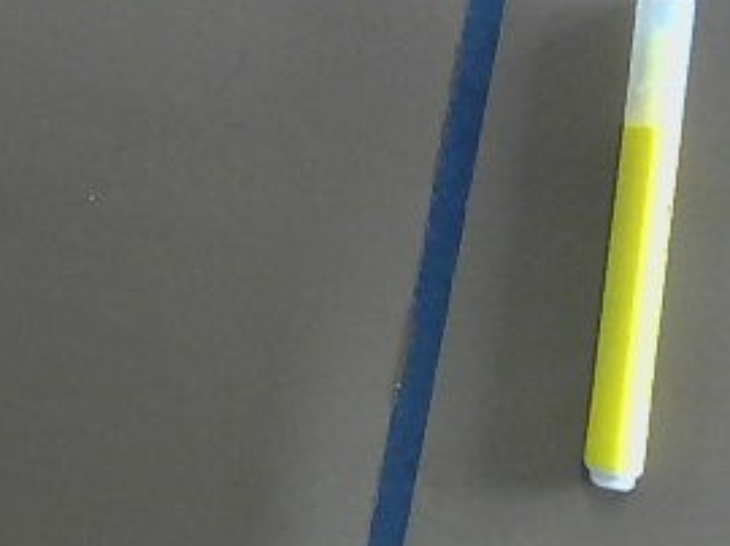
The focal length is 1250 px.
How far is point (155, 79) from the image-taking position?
13.60 inches

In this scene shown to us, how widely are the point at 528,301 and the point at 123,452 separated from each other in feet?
0.39

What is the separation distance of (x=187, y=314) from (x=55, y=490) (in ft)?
0.20

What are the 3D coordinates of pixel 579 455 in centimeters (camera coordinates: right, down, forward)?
(5.9, 5.0, 34.6)

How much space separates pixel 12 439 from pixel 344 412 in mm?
92

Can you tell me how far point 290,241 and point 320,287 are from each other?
15 mm

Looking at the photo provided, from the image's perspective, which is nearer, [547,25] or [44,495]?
[547,25]

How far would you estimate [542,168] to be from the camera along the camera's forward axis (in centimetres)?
34.0

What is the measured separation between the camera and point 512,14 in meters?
0.34

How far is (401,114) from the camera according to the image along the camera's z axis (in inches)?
13.44

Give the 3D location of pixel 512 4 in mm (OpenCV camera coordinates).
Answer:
(40, -74, 336)

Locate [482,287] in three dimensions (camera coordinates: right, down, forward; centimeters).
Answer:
(3.2, 0.4, 34.4)

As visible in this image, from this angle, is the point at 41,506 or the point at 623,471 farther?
the point at 41,506

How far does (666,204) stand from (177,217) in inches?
5.25

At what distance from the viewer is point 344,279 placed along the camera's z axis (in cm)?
34.6

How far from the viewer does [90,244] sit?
1.151ft

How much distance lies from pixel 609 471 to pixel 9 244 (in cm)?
17.5

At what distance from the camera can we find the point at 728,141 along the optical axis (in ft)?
1.10

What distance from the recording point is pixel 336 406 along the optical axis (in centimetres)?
35.0

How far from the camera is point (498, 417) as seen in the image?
347 mm

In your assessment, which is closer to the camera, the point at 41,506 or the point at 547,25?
the point at 547,25
